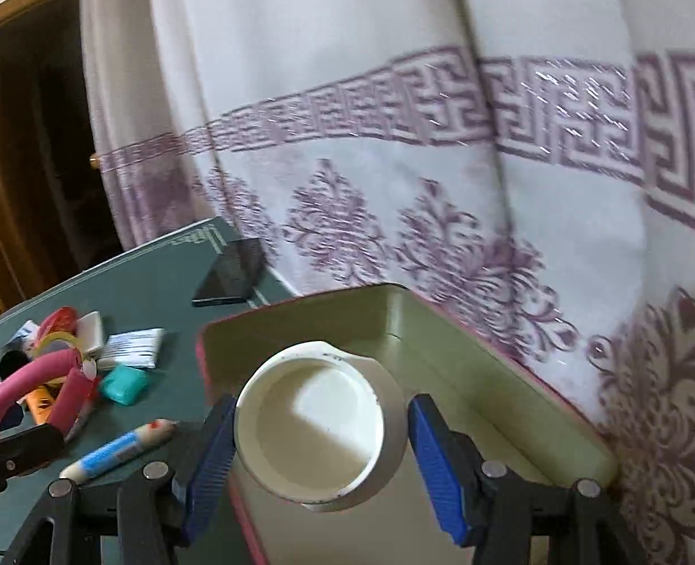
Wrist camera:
Please determine how far apart point x=123, y=173 and point x=569, y=70 are. I need it in m.
Answer:
0.840 m
Please determine how far apart point x=34, y=247 and point x=471, y=449 are. I need it in m.
Answer:
2.079 m
Please determine how far apart point x=221, y=560 and point x=80, y=432 are. I need it in m.
Answer:
0.202 m
Checking: how far is point x=569, y=70 from my camera right now, in m?
Answer:
0.104 m
Point x=34, y=247 is how far from the camera, in m?
Answer:
1.271 m
Please tell me the depth of point x=471, y=449 as seen from the camera. I need it in m.
Answer:
0.084 m
Who is nearer to the camera, point x=221, y=560 or point x=123, y=173?
Answer:
Point x=221, y=560
Which has the larger depth value, point x=80, y=432 or point x=271, y=227?
Answer:
Point x=271, y=227
